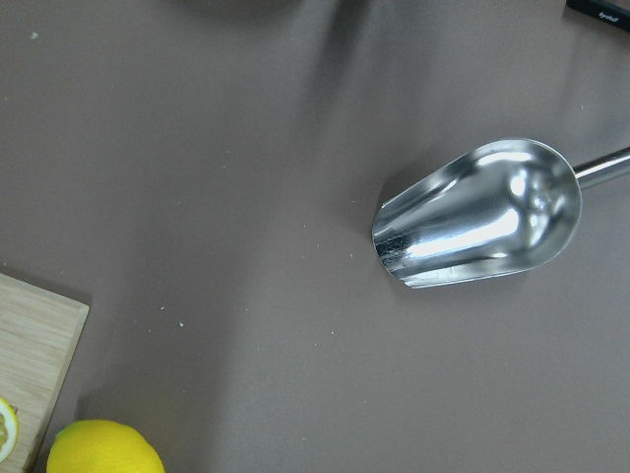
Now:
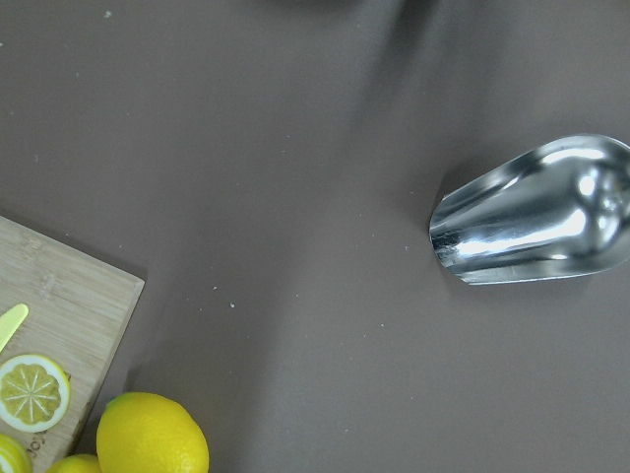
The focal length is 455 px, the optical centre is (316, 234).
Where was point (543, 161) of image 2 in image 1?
[476, 164]
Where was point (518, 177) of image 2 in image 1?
[453, 181]
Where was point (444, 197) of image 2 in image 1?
[385, 204]
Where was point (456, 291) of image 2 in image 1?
[401, 295]
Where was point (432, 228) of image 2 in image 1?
[375, 234]
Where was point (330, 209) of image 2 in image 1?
[274, 222]
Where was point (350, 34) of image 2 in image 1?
[284, 48]
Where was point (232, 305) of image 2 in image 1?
[181, 325]
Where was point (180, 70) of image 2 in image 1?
[113, 89]
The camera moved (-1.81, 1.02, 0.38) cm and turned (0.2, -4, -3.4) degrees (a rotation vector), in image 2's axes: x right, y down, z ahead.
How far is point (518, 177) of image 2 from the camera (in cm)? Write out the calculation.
Same point in image 1: (453, 181)
Lens distortion: small
With the camera's turn undone = (453, 181) rotated by (-0.2, 4, 3.4) degrees = (491, 191)
Parallax in x = 491 - 518 = -27 px
Pixels from centre = 491 - 316 = 175 px
Depth = (focal length · move right - pixels from centre · move ahead) / parallax = (455 · (-1.81) - 175 · 0.38) / (-27) = (-823.55 - 66.5) / (-27) = -890.05 / (-27) = 33.0 cm
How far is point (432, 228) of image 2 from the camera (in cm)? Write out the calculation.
Same point in image 1: (375, 234)
Lens distortion: small
With the camera's turn undone = (375, 234) rotated by (-0.2, 4, 3.4) degrees = (407, 240)
Parallax in x = 407 - 432 = -25 px
Pixels from centre = 407 - 316 = 91 px
Depth = (focal length · move right - pixels from centre · move ahead) / parallax = (455 · (-1.81) - 91 · 0.38) / (-25) = (-823.55 - 34.58) / (-25) = -858.13 / (-25) = 34.3 cm
